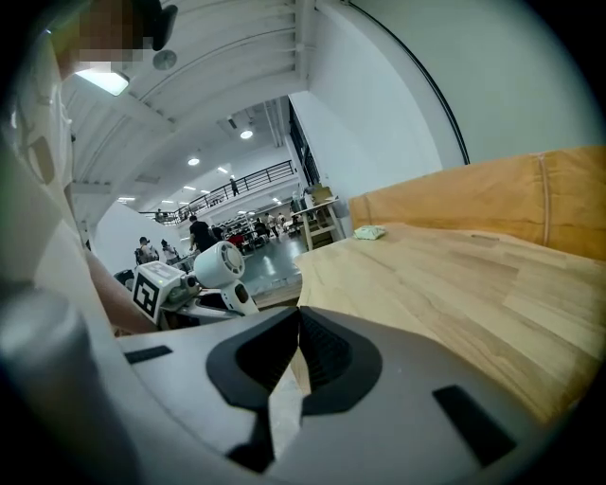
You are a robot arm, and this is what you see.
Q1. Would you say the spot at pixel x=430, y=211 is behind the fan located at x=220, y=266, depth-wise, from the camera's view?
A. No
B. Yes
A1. B.

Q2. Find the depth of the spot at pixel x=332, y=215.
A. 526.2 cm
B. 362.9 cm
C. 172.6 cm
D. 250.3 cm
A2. C.

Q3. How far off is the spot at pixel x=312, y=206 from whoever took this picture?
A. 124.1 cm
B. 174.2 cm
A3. B.

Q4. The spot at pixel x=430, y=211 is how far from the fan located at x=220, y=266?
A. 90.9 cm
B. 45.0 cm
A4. A.

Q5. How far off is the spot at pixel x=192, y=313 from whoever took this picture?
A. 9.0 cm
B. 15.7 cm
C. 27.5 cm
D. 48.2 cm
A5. B.

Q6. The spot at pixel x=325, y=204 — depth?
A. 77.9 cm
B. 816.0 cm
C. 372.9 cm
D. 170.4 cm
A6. D.

